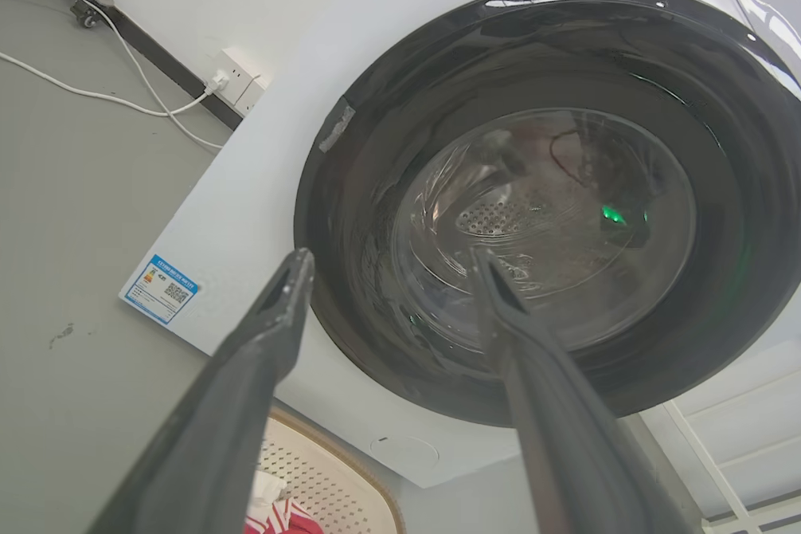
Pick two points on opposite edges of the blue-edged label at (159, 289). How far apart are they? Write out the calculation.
Physical size ≈ 7.0 cm
Opposite edges: (139, 275), (183, 306)
Apparent size = √((183 - 139)² + (306 - 275)²) = 54 px
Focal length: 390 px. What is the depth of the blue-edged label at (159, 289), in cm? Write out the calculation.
Depth = focal length · physical size / apparent size = 390 · 7.0 / 54 = 50.6 cm
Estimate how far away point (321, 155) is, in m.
0.364
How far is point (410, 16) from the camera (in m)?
0.319
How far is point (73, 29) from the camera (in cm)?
85.2
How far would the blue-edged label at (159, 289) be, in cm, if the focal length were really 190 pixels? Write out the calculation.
Depth = focal length · physical size / apparent size = 190 · 7.0 / 54 = 24.6 cm
